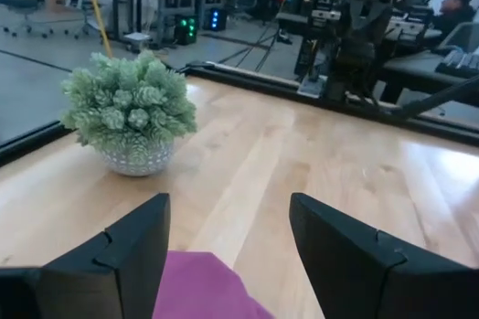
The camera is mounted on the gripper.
Query: What direction, left or right, puts the gripper in line with the magenta cloth @ 202,292? Return JSON.
Result: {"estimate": "left"}
Query: how far ahead of the gripper tips is the magenta cloth @ 202,292 along its axis
Measure in cm. Return JSON.
Result: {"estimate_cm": 6.9}
